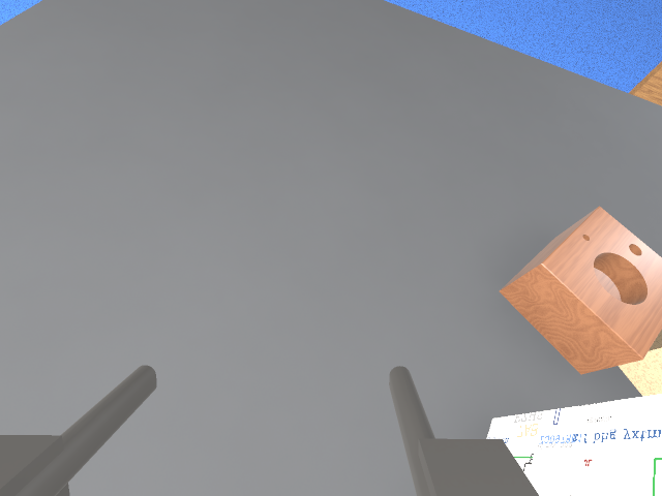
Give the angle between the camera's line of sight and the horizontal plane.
58°

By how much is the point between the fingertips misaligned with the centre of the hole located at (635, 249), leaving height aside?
9.4 inches

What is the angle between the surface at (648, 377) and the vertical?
0°

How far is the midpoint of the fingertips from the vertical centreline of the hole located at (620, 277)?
8.3 inches

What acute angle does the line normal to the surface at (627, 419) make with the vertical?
90°

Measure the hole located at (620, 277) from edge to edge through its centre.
1.3 inches

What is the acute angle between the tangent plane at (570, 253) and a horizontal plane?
0°

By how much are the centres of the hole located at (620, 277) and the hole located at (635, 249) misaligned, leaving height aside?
1.2 inches

